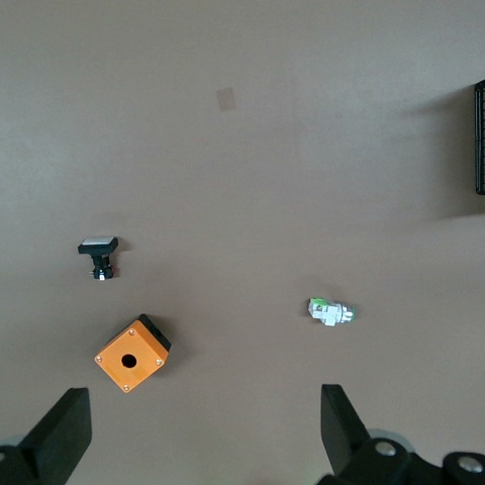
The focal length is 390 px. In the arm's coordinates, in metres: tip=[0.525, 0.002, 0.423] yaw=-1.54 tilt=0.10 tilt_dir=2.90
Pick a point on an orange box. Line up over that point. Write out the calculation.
Orange box: pixel (130, 353)
Going straight down, the gripper lands at: (233, 234)
Error right in the image ≈ -0.148 m
Error up in the image ≈ -0.159 m
Image right, in the arm's axes = (cos(yaw), sin(yaw)) = (cos(-1.54), sin(-1.54)) = (0.031, -1.000)
Image up, in the arm's axes = (-sin(yaw), cos(yaw)) = (1.000, 0.031)
Move = error right × image right + error up × image up = -0.148 × (0.031, -1.000) + (-0.159) × (1.000, 0.031) = (-0.164, 0.143) m
Goal = tip + move = (0.525, 0.002) + (-0.164, 0.143) = (0.361, 0.145) m
Length of the move = √((-0.164)² + 0.143²) = 0.218 m
Lined up to begin with (within 0.02 m)? 0.218 ≥ 0.02, so no
